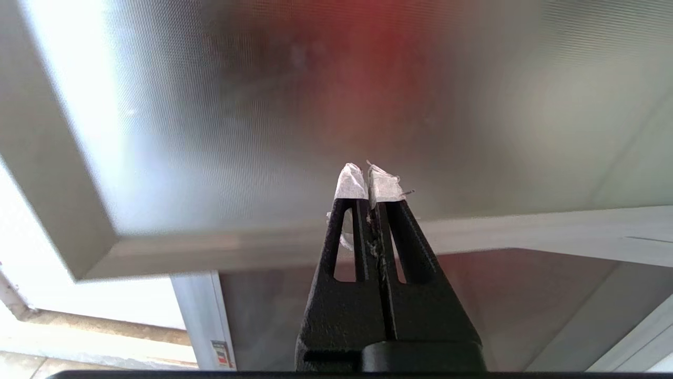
Please determine whether the spot at pixel x=549, y=260 is closer to the camera than the spot at pixel x=593, y=95. Return a boolean. Answer: False
What depth does the camera see the spot at pixel x=468, y=94 at in centimeters? Answer: 24.2 cm
How far is the spot at pixel x=433, y=193 from me, looking through this camera in centimeters? Answer: 29.0 cm
